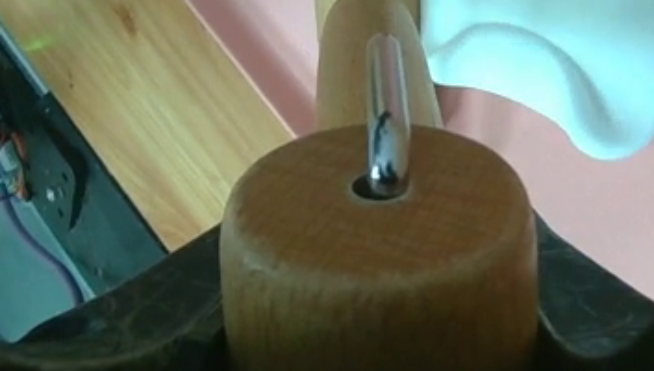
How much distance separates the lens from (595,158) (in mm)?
203

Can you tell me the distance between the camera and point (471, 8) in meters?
0.201

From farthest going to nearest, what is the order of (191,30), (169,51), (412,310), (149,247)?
(149,247) → (169,51) → (191,30) → (412,310)

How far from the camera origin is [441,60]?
21.4 cm

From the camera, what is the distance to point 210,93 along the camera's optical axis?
341mm

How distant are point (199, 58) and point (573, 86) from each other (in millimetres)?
188

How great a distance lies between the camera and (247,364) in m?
0.078

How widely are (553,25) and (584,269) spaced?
0.109 meters

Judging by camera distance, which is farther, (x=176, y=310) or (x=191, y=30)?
(x=191, y=30)

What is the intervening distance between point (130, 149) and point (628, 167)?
0.293 meters

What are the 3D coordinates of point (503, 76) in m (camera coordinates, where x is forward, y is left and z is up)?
(0.205, -0.047, 0.029)

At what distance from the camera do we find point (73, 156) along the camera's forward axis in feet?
1.569

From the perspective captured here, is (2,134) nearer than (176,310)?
No

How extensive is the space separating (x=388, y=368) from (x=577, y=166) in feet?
0.496

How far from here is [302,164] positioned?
0.087 meters

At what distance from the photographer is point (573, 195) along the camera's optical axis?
213mm

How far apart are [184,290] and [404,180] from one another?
1.06 inches

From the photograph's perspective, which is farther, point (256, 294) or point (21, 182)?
point (21, 182)

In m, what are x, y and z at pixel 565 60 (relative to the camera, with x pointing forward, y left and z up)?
(0.188, -0.059, 0.031)

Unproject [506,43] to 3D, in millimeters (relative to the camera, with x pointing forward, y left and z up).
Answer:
(199, -46, 36)

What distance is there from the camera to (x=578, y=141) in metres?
0.192

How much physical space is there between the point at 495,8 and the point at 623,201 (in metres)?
0.060

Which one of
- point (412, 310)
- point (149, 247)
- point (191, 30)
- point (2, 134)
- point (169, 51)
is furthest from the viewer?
point (2, 134)
